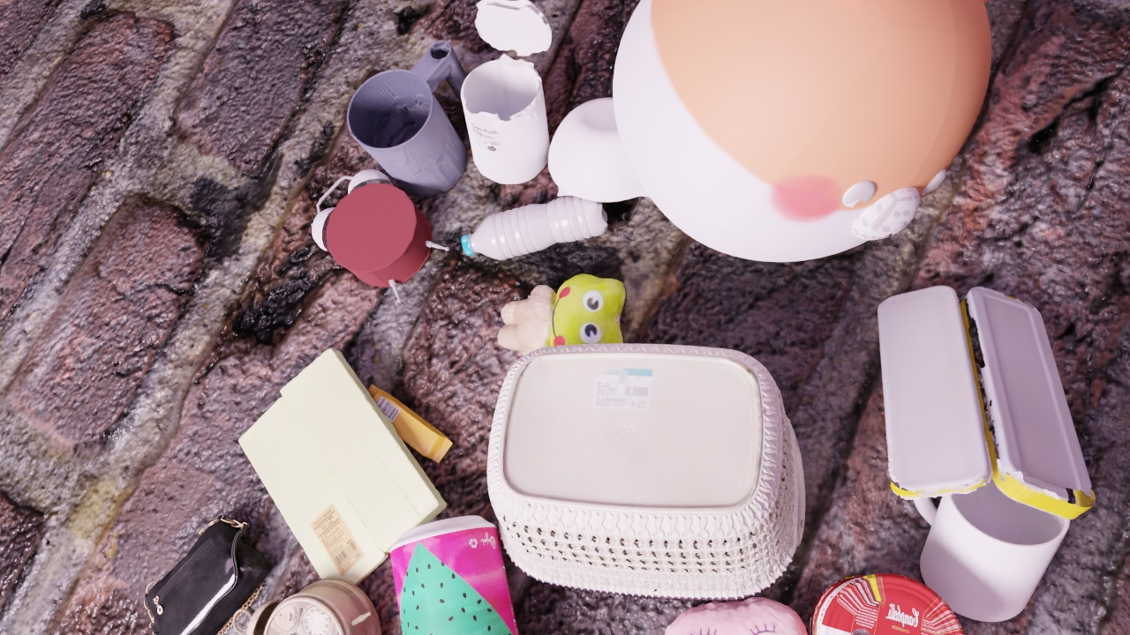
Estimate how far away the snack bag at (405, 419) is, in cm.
73.7
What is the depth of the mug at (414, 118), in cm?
78.1
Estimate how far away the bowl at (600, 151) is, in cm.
73.6
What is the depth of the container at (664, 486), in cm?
62.1
